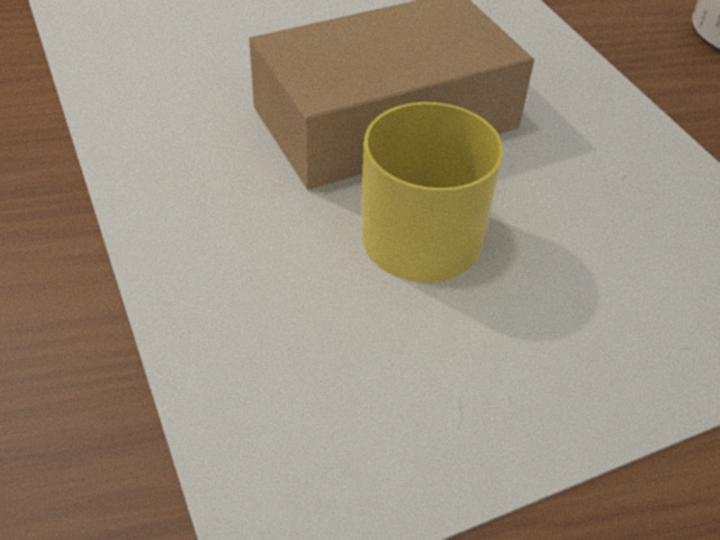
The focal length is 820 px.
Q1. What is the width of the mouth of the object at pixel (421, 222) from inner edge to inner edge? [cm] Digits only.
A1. 5.1

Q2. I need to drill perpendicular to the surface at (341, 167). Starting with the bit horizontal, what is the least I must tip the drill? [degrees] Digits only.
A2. 0

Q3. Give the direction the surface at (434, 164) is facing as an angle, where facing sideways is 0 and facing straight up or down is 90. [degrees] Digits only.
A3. 1

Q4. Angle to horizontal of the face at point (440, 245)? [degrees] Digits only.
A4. 89

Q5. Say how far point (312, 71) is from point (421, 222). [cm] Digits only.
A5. 9.8

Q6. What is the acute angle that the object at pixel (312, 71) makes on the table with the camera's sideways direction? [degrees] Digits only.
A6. 26

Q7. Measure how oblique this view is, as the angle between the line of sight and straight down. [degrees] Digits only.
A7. 43

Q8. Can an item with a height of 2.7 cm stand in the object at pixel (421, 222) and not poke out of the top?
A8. yes

